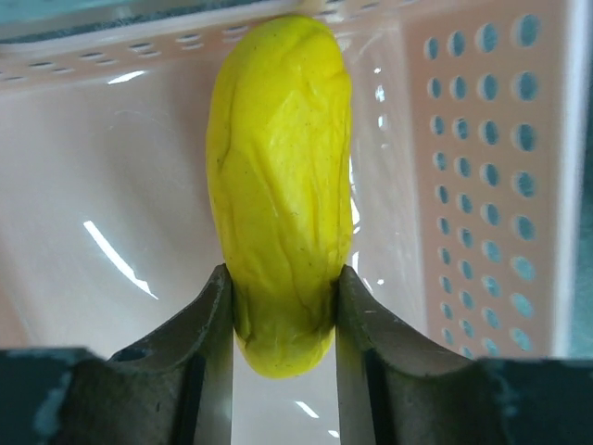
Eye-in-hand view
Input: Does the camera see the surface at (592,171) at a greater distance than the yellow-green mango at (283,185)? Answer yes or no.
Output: Yes
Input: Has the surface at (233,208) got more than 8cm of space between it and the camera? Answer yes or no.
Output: Yes
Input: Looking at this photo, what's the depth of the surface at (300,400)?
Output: About 21.8cm
